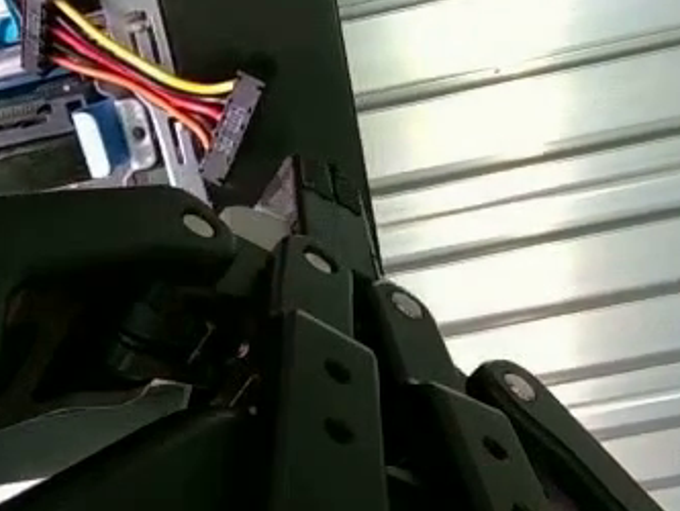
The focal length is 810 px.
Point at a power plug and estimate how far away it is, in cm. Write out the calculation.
Position in the image: (225, 123)
Opposite edges: (208, 180), (252, 79)
Size in pixels = sqrt((252 - 208)^2 + (180 - 79)^2) = 110 px
Real size ≈ 2.3 cm
Depth = focal length * real size / size in pixels = 810 * 2.3 / 110 = 16.9 cm
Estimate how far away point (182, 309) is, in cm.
11.2
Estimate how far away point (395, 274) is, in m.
0.39
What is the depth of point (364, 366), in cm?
9.7
